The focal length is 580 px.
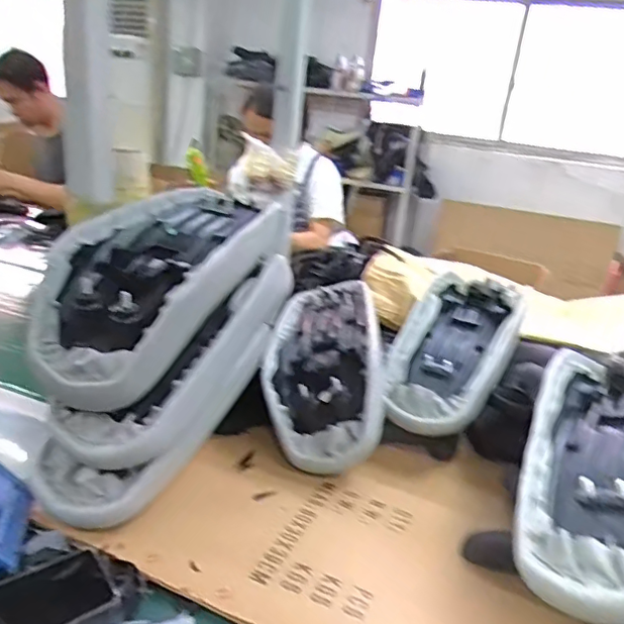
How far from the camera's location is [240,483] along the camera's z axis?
742 millimetres

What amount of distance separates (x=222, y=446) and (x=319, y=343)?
0.226m

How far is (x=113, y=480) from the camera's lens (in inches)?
25.62

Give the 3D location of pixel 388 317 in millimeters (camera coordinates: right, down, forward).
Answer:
(161, 12, 1216)

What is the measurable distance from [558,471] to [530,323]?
39.58 inches

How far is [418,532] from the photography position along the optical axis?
0.692 m

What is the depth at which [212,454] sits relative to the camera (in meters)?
0.779

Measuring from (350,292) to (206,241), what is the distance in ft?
1.248

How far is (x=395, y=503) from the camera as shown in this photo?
75.0 cm

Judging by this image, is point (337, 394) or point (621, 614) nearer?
point (621, 614)

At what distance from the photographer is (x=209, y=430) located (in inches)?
29.46

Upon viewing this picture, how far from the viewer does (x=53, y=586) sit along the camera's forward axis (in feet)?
1.844

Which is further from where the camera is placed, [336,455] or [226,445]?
[226,445]

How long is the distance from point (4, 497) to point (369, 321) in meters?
0.519

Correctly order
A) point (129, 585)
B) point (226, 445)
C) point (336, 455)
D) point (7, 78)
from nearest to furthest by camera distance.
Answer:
point (129, 585) → point (336, 455) → point (226, 445) → point (7, 78)

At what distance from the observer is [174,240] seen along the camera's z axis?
2.408ft

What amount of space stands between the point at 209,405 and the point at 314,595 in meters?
0.241

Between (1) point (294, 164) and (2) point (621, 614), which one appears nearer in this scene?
(2) point (621, 614)

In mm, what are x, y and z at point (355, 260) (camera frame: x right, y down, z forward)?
(98, -116, 1288)

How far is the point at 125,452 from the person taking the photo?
0.624 meters

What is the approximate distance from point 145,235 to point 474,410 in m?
0.507

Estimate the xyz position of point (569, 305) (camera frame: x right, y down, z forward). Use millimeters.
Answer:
(673, -17, 1504)

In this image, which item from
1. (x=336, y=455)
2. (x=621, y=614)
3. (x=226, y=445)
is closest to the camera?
(x=621, y=614)
